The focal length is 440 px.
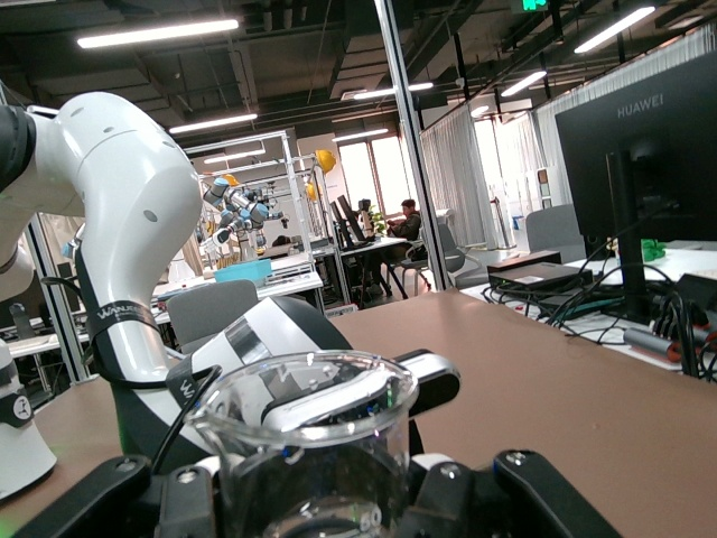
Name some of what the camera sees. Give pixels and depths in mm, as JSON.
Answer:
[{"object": "dark monitor", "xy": [639, 157], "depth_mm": 853}]

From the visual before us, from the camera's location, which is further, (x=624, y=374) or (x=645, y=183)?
(x=645, y=183)

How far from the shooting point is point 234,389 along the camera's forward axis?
12.6cm

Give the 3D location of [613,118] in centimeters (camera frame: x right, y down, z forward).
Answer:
(52.5, -31.7, 89.4)

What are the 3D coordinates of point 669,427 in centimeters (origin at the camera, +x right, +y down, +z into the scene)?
(34.8, 17.7, 48.5)

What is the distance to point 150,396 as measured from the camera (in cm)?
34.3

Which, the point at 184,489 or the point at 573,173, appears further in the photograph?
the point at 573,173

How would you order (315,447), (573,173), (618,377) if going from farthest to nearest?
(573,173) → (618,377) → (315,447)

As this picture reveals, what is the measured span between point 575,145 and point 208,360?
3.272ft

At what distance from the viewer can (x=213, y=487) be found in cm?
10.8

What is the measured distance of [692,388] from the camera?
0.552 meters

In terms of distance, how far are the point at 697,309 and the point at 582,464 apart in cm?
40.0

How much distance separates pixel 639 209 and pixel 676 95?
0.227 m

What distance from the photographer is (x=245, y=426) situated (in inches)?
3.88

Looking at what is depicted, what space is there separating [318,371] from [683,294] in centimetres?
90.7

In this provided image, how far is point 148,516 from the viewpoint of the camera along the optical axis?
0.096 m

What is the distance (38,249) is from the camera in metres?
1.201

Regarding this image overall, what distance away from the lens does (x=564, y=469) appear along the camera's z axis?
0.456 metres
